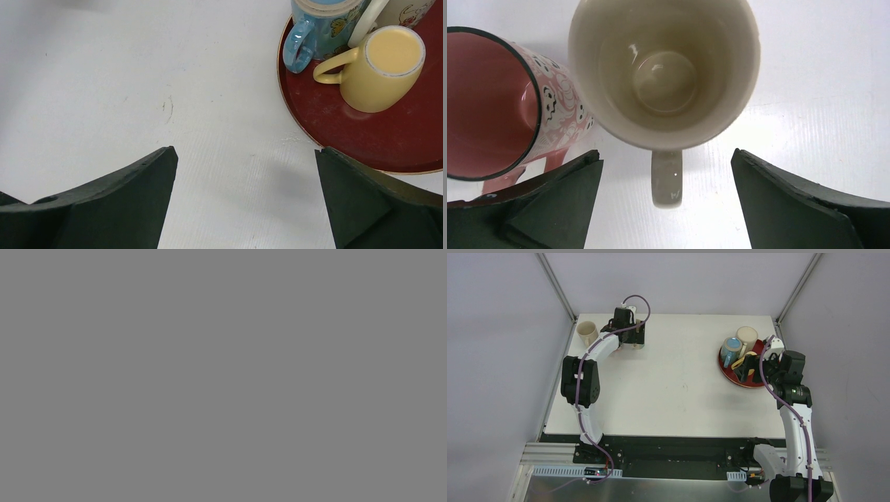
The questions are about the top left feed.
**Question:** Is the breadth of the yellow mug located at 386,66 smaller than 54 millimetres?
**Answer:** No

